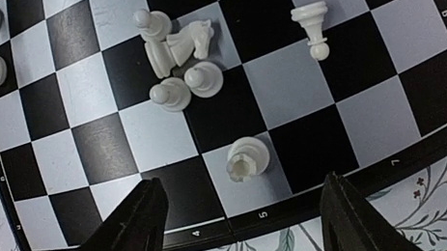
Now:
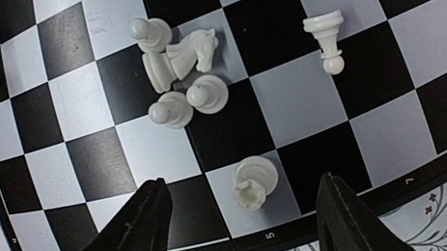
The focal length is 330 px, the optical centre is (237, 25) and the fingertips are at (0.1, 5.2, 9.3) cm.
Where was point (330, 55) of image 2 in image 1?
[316, 42]
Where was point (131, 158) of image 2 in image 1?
[133, 142]
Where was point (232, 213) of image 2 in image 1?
[227, 193]
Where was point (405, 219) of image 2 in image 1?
[394, 202]
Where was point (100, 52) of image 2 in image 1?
[106, 43]
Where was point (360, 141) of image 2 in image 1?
[346, 123]
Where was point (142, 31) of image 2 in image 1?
[144, 20]
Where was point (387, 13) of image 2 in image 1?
[370, 4]
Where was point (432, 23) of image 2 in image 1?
[412, 14]
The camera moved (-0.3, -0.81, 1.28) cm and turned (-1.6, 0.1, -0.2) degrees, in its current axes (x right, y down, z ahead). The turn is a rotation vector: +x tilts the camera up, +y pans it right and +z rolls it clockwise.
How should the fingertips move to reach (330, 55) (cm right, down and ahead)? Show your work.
Same point in image 1: (316, 42)
Lens distortion: small
Without the rotation = (316, 42) rotated by (1.6, -0.1, 0.2) degrees = (315, 33)
Disparity in y = 33 - 55 = -22 px
Pixels from centre = 33 - 25 = 8 px
Depth = (focal length * move down - pixels from centre * move ahead) / disparity = (330 * (-0.81) - 8 * 1.28) / (-22) = (-267.3 - 10.24) / (-22) = -277.54 / (-22) = 12.6 cm
Right of the camera ≈ 3.7 cm
Down from the camera ≈ 1.2 cm
Offset = (right, down, depth) - fingertips = (3.7, 1.2, 12.6) - (0.1, 5.2, 9.3) = (3.6, -4.0, 3.3) cm
Between the fingers? no
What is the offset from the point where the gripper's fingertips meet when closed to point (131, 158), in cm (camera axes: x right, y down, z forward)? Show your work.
Same point in image 1: (133, 142)
Lens distortion: too large to triangulate
Estimated depth ≈ 13.3 cm
Right of the camera ≈ -4.7 cm
Down from the camera ≈ 5.9 cm
Offset = (right, down, depth) - fingertips = (-4.7, 5.9, 13.3) - (0.1, 5.2, 9.3) = (-4.8, 0.7, 4.0) cm
Between the fingers? no
